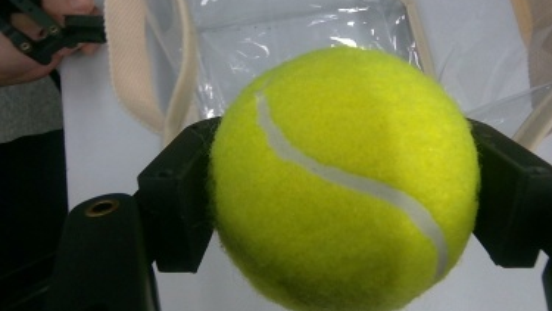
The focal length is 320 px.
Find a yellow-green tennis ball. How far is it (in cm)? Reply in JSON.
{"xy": [345, 168], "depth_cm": 6.5}
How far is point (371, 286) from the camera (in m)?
0.065
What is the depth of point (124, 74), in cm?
17.6
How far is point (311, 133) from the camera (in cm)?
6.8
